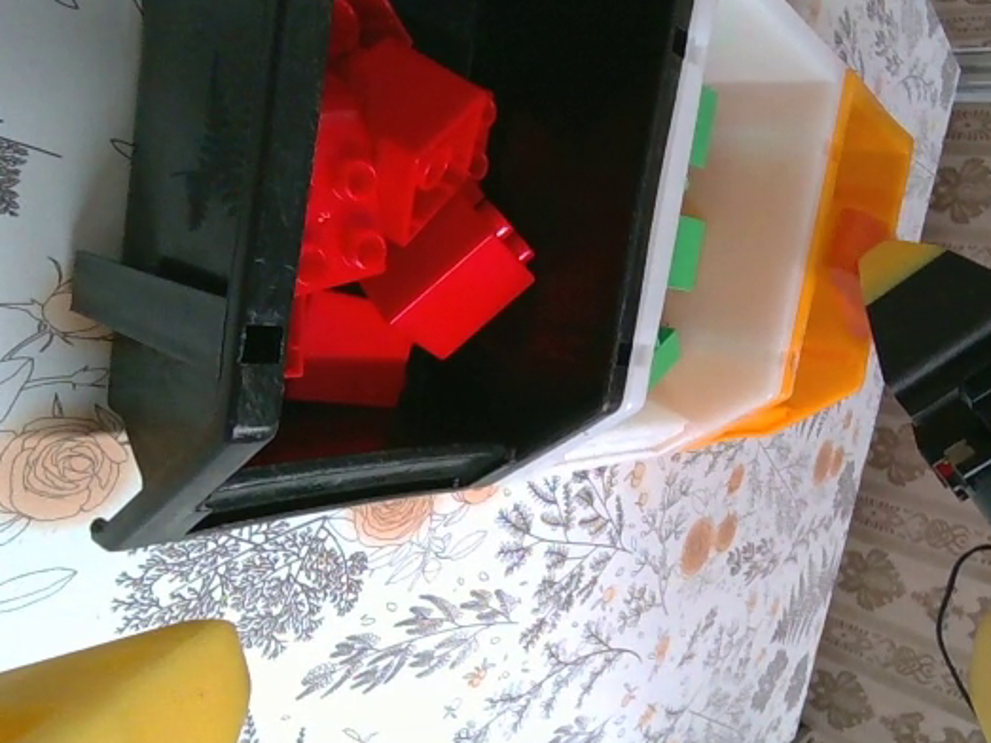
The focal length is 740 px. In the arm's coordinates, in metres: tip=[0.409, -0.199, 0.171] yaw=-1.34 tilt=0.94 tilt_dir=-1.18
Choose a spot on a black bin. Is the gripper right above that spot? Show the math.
Black bin: pixel (559, 16)
Going straight down, the gripper lands at: (150, 429)
Error right in the picture ≈ 0.121 m
Error up in the picture ≈ 0.095 m
Picture right, in the arm's axes = (cos(yaw), sin(yaw)) = (cos(-1.34), sin(-1.34)) = (0.229, -0.973)
Picture up, in the arm's axes = (-sin(yaw), cos(yaw)) = (0.973, 0.229)
Move = error right × picture right + error up × picture up = 0.121 × (0.229, -0.973) + 0.095 × (0.973, 0.229) = (0.120, -0.096) m
New position = tip + move = (0.409, -0.199) + (0.120, -0.096) = (0.529, -0.295) m
Length of the move = √(0.120² + (-0.096)²) = 0.154 m
Lined up (within 0.02 m)? 0.154 ≥ 0.02, so no
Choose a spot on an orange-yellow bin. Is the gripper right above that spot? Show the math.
Orange-yellow bin: pixel (872, 148)
Going straight down, the gripper lands at: (150, 429)
Error right in the picture ≈ 0.342 m
Error up in the picture ≈ 0.052 m
Picture right, in the arm's axes = (cos(yaw), sin(yaw)) = (cos(-1.34), sin(-1.34)) = (0.229, -0.973)
Picture up, in the arm's axes = (-sin(yaw), cos(yaw)) = (0.973, 0.229)
Move = error right × picture right + error up × picture up = 0.342 × (0.229, -0.973) + 0.052 × (0.973, 0.229) = (0.129, -0.321) m
New position = tip + move = (0.409, -0.199) + (0.129, -0.321) = (0.538, -0.520) m
Length of the move = √(0.129² + (-0.321)²) = 0.346 m
Lined up (within 0.02 m)? 0.346 ≥ 0.02, so no
